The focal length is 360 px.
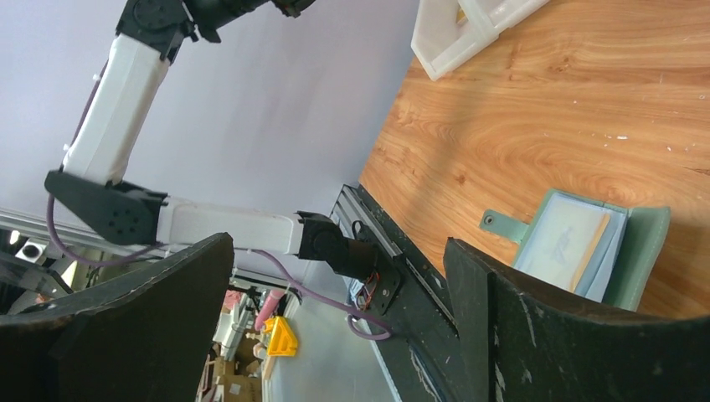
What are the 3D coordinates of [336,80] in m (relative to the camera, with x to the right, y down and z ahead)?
(-0.031, -0.257, 0.782)

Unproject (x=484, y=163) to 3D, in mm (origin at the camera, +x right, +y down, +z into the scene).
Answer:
(165, -44, 446)

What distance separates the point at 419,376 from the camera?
425 millimetres

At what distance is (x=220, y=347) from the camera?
1.471 m

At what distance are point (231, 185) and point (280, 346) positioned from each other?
15.66 inches

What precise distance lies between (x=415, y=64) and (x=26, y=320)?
0.761 meters

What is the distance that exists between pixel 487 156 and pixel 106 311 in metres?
0.439

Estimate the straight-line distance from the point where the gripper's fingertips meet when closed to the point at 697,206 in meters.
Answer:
0.254

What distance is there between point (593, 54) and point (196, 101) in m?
0.677

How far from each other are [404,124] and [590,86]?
37.1 cm

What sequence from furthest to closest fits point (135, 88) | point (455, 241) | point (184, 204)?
point (184, 204)
point (135, 88)
point (455, 241)

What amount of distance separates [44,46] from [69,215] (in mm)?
329

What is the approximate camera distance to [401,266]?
54.1cm

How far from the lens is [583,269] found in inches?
11.00

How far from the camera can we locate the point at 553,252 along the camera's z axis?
0.307 metres

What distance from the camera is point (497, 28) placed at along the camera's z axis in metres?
0.455

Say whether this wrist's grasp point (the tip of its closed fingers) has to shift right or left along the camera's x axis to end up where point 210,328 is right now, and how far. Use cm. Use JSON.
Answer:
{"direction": "left", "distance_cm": 4.3}

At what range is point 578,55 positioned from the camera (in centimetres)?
36.5

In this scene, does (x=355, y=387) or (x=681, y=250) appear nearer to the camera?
(x=681, y=250)

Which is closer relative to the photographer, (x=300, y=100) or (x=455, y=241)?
(x=455, y=241)

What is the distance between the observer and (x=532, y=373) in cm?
7.5

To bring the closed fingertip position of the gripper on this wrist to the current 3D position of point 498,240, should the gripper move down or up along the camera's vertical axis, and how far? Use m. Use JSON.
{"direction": "down", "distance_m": 0.027}

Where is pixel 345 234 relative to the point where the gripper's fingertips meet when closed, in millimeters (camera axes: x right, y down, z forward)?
(-7, 59, 621)

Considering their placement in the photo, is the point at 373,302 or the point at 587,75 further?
the point at 373,302

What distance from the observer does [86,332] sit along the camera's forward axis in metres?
0.067

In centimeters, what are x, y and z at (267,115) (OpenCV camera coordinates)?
(-18.1, -18.1, 77.4)

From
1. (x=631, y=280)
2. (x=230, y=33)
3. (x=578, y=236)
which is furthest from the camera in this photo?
(x=230, y=33)
